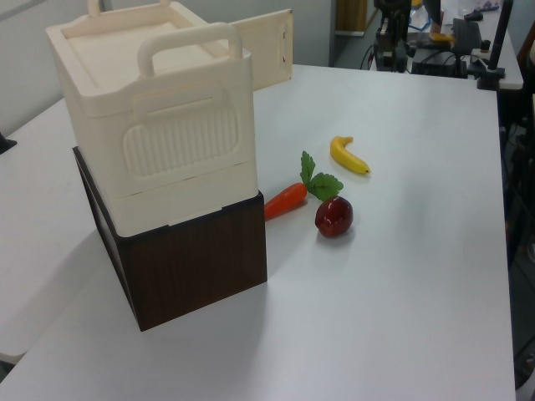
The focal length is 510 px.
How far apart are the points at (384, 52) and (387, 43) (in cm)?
4.7
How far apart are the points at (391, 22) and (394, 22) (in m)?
0.017
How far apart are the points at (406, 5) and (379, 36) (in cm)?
7.9
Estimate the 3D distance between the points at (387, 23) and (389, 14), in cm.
1.8
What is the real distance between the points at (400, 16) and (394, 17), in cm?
2.4
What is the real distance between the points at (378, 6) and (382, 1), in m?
0.015
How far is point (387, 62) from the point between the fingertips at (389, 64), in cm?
1.7
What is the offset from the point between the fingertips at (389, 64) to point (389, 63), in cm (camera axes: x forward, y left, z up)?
-1.8, 0.4, -0.1
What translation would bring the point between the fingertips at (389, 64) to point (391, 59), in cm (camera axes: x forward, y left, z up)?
-1.8, -0.1, 0.6
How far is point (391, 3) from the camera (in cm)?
101.4
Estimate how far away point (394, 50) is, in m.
1.099
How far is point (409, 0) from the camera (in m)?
1.022
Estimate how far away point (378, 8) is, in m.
1.035
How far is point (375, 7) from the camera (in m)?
1.041
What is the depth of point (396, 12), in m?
1.053
